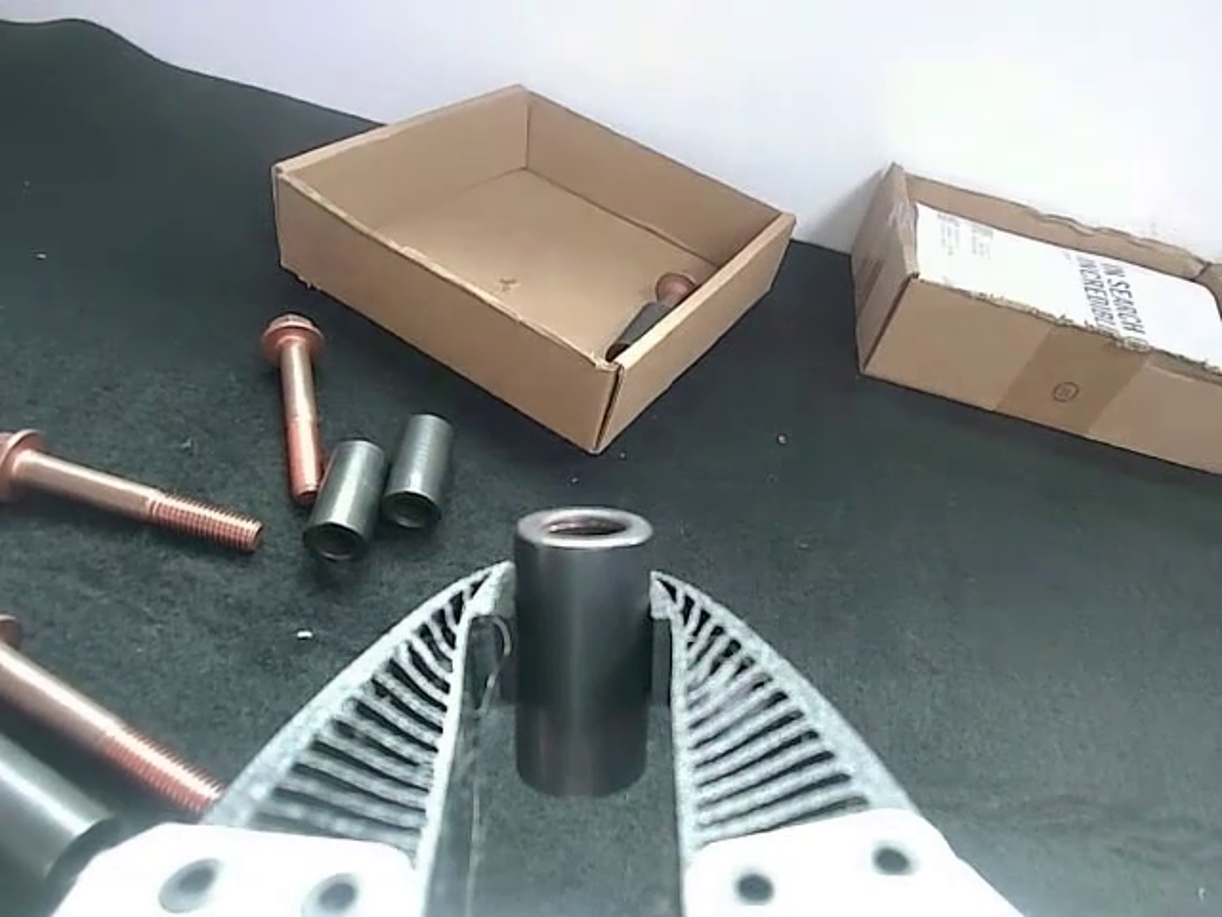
[INFO] the sleeve at x=583, y=660 grasp width: 20 millimetres
[INFO] the sleeve at x=583, y=660 longest visible dimension: 40 millimetres
[INFO] the sleeve at x=583, y=660 observed depth: 117 millimetres
